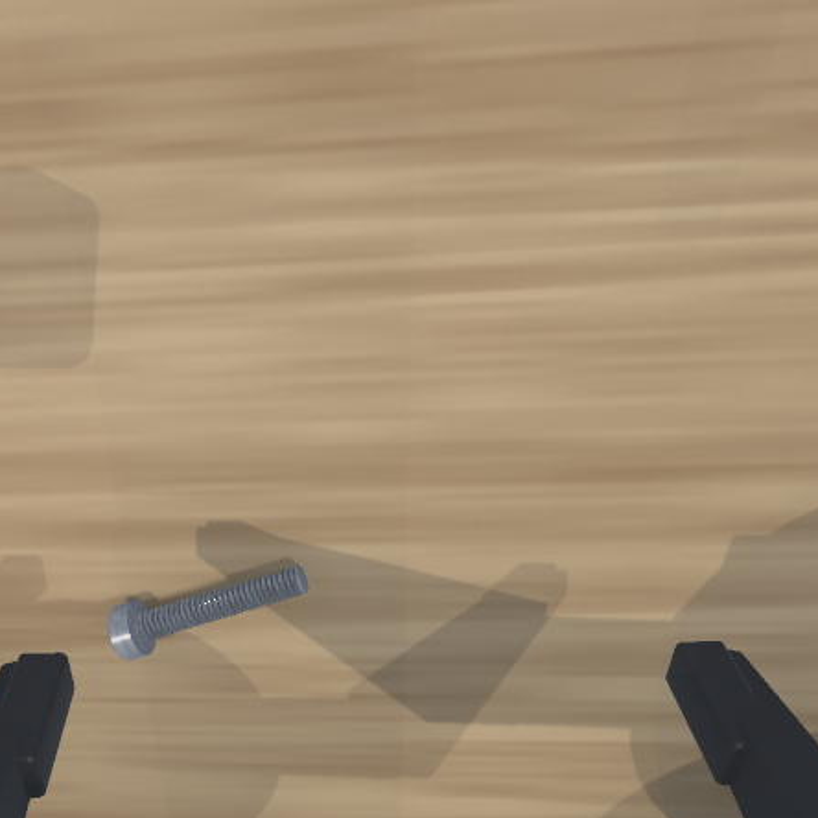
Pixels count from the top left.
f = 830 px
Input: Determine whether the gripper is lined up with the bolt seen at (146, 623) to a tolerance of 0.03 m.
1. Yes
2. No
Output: 2
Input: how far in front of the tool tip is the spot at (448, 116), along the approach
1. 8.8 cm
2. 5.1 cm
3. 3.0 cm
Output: 2
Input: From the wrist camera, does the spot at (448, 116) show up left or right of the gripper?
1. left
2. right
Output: 2
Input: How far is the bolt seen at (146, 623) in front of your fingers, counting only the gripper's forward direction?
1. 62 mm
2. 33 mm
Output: 2
